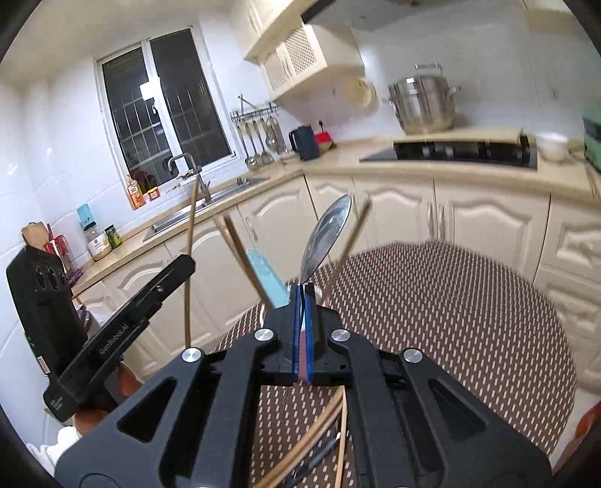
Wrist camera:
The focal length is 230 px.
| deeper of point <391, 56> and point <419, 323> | Point <391, 56> |
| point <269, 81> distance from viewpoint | 1.56 metres |
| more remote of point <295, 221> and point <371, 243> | Point <295, 221> |
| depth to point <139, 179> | 1.40 metres |
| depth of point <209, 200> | 1.41 metres |
